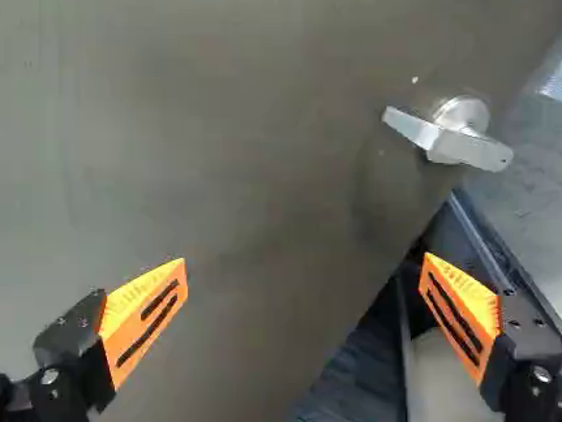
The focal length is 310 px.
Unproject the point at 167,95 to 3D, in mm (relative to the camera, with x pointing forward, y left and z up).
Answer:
(230, 84, 86)

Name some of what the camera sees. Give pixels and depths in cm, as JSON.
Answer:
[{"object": "door", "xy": [132, 103], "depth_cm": 22.6}, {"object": "lever handle", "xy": [446, 136], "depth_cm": 27.0}]

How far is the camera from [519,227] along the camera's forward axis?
0.911 m

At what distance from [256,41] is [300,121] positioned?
0.259ft

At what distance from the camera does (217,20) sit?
8.33 inches

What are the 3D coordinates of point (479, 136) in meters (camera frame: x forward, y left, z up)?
(0.297, -0.200, 0.075)

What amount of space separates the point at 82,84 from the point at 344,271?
1.203 feet

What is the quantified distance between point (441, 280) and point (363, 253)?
0.281 m

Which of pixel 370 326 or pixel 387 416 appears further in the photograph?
pixel 370 326

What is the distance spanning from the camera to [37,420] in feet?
0.324

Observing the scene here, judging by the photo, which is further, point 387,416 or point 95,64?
point 387,416

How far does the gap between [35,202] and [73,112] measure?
0.250 ft

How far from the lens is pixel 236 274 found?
36.6 cm

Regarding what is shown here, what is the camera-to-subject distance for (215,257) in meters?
0.342

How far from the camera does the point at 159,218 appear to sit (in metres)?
0.290

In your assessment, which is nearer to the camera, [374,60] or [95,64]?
[95,64]

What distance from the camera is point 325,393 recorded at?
46.43 inches

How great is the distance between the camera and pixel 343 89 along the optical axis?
0.275 meters
